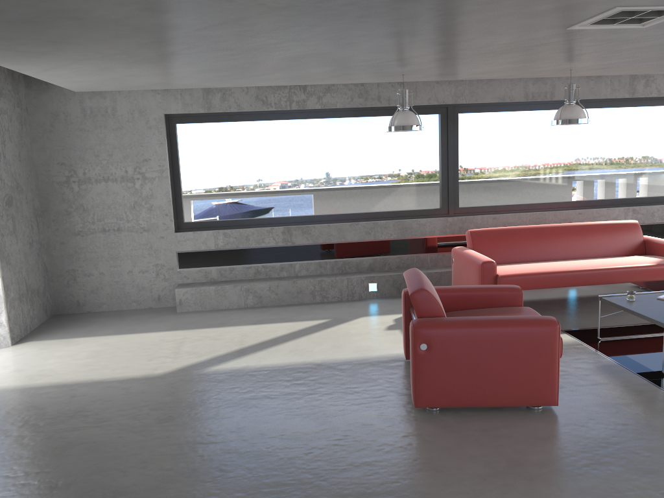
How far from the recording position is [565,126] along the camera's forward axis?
7.90m

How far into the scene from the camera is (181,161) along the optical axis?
24.3ft

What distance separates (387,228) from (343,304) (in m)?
1.22

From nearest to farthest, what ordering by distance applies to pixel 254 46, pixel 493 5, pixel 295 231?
pixel 493 5
pixel 254 46
pixel 295 231

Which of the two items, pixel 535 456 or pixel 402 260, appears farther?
pixel 402 260

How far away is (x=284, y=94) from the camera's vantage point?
286 inches

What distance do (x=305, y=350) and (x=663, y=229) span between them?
18.7ft

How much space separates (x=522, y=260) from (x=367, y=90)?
9.46ft

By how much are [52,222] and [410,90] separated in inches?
190

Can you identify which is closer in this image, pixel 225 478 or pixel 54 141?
pixel 225 478

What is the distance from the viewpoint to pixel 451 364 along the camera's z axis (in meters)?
4.06

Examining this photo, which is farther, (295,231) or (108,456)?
(295,231)

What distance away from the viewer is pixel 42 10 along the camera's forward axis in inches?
112

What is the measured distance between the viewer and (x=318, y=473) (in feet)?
11.3

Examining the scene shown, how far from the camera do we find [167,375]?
5104 millimetres

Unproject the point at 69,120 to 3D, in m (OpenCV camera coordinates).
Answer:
(-3.21, -1.57, 7.03)

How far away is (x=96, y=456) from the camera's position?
3750mm

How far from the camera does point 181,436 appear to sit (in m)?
3.97

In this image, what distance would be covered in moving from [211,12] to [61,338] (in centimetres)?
462

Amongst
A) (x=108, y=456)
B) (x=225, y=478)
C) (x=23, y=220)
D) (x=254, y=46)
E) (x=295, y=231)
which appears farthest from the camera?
(x=295, y=231)

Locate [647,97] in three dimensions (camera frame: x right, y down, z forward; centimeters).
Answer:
(433, -208, 789)

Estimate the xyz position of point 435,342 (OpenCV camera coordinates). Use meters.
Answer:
(0.73, 0.66, 4.05)

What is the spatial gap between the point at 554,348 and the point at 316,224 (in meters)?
4.17
